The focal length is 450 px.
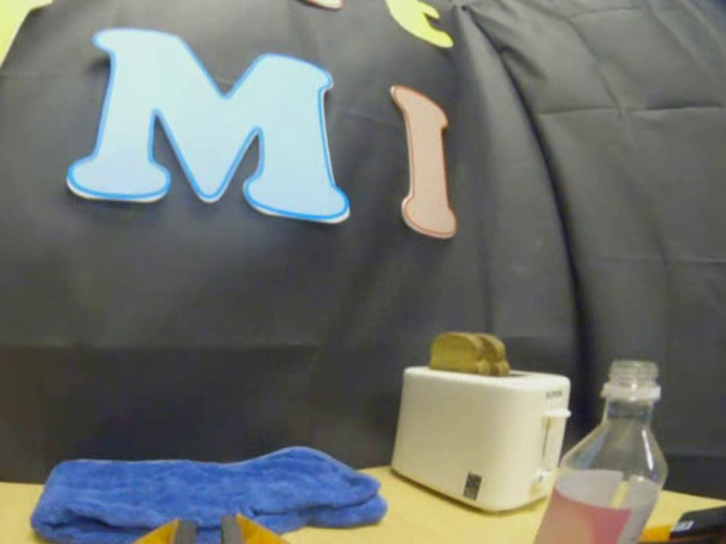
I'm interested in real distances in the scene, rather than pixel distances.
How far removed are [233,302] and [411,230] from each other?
1.082ft

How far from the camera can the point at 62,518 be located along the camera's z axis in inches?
9.52

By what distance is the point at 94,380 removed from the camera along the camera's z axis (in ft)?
1.32

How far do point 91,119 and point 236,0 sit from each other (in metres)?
0.40

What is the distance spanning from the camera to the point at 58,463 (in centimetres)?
36.0

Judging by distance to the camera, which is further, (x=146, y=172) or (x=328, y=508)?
(x=146, y=172)

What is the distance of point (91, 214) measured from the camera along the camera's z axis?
0.43 metres

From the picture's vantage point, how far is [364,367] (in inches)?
24.32

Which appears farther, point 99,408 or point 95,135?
point 95,135

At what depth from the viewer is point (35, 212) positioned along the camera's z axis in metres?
0.39

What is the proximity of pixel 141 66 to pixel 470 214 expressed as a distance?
2.015 ft

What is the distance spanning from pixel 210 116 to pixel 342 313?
0.36 meters

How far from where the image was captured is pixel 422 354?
68.7cm

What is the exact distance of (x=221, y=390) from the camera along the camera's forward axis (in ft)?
1.61

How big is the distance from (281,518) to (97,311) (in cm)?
32.3

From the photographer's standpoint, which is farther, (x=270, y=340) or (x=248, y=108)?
(x=248, y=108)

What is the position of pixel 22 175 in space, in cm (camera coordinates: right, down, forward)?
(-37.6, -14.7, 38.9)

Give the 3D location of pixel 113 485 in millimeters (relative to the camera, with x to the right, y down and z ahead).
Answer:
(-240, 249, 344)

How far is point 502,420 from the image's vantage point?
17.59 inches

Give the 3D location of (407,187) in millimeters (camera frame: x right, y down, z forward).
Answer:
(80, -157, 730)

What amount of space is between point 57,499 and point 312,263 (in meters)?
0.45
